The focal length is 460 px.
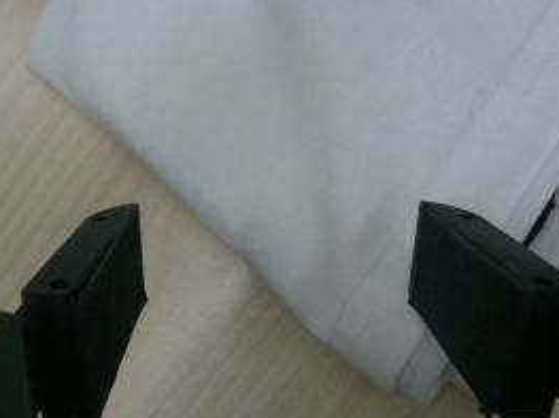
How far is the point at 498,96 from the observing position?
12.5cm

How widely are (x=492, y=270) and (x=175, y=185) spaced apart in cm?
10.6

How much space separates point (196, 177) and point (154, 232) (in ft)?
0.080

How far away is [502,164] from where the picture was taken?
107 mm

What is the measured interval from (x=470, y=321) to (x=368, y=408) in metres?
0.066

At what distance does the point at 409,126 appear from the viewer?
0.129m

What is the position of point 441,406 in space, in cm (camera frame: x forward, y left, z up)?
(12.9, -4.3, -5.4)

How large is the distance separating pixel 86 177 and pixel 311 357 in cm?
10.0

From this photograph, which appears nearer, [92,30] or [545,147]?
[545,147]

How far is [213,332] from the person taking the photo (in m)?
0.143

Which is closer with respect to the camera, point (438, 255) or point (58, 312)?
point (58, 312)

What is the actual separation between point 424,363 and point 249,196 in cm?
6.9

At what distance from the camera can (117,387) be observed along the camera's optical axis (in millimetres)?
144

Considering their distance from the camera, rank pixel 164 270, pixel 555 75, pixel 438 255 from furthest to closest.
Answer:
pixel 164 270 → pixel 555 75 → pixel 438 255

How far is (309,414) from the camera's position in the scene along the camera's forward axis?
0.438 ft

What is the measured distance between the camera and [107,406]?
143mm

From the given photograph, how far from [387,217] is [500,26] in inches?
2.36

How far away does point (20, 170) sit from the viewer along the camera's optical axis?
6.66 inches

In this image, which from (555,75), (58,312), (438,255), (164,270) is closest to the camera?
(58,312)

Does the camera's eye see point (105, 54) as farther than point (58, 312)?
Yes

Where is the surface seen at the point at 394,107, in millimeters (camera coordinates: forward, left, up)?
(131, -32, 29)

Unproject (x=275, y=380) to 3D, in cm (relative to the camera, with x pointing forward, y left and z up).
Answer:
(13.7, 0.2, -5.1)

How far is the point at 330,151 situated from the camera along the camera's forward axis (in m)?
0.135
